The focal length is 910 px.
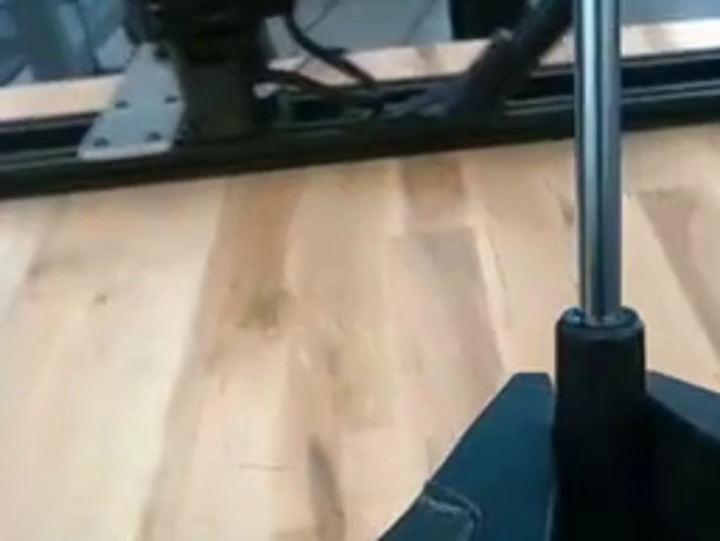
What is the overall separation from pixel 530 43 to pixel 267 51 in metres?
0.152

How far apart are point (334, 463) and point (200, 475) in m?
0.050

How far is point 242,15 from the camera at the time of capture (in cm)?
51.5

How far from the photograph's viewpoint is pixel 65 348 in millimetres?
431

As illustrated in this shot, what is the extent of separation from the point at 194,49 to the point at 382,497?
29.9cm

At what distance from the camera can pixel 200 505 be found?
33.7cm

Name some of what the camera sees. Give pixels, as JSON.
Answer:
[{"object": "screwdriver", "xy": [592, 54]}]

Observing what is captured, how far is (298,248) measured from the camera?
0.473 m

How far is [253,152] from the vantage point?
54.0 centimetres

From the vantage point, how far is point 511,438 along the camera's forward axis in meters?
0.083

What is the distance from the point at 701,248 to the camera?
42.0 cm

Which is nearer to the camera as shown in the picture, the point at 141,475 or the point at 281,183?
the point at 141,475

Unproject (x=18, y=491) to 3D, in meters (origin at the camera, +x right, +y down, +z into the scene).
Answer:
(-0.122, 0.081, 0.359)

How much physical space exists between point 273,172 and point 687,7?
100.47 inches

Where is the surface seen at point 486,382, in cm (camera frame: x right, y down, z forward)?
(5.2, 4.5, 36.5)

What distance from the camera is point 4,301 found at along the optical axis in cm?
47.0

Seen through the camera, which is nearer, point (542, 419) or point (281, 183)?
point (542, 419)

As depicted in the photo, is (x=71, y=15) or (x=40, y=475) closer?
(x=40, y=475)
